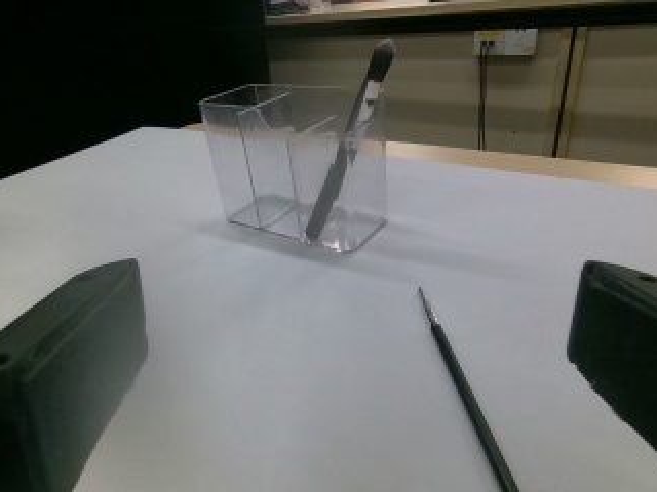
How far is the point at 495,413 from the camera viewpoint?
19.3cm

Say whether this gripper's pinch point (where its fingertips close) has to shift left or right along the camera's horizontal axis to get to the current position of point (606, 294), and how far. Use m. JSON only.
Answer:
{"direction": "right", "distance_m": 0.042}

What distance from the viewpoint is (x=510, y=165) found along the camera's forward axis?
1.565ft

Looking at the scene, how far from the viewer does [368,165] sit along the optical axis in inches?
11.86

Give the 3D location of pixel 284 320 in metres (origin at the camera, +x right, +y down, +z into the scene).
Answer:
(-0.026, 0.044, 0.260)

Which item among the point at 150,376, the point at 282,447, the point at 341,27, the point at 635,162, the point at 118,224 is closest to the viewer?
the point at 282,447

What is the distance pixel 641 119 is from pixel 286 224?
4.462 ft

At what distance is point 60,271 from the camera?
0.334 metres

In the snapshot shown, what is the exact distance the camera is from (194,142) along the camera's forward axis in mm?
581

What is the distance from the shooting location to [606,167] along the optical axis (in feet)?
1.480

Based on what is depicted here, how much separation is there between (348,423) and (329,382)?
0.025 m

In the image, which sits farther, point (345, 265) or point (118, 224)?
point (118, 224)

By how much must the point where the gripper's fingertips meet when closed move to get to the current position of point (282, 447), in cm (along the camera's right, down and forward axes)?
(-2.5, 8.0, 7.7)

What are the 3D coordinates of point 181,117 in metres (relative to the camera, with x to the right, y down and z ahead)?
(-0.495, -0.432, 1.484)

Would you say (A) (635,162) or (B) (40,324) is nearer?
(B) (40,324)

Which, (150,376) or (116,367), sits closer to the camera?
(116,367)

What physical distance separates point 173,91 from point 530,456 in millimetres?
1529

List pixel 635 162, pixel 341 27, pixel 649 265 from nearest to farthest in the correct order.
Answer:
pixel 649 265 → pixel 341 27 → pixel 635 162

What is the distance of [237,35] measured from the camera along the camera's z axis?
1.372 m

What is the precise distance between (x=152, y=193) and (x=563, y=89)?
1323mm

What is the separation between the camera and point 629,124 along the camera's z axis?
129.8 centimetres

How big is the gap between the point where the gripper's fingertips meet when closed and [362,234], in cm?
20.7

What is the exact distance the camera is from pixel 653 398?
0.231 ft

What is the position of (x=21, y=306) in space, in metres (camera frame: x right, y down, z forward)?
(-0.212, 0.042, 0.300)

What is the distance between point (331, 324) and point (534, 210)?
19.2 cm

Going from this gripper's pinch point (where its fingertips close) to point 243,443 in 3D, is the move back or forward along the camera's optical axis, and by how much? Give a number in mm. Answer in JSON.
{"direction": "forward", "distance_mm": 80}

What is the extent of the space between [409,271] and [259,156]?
0.427ft
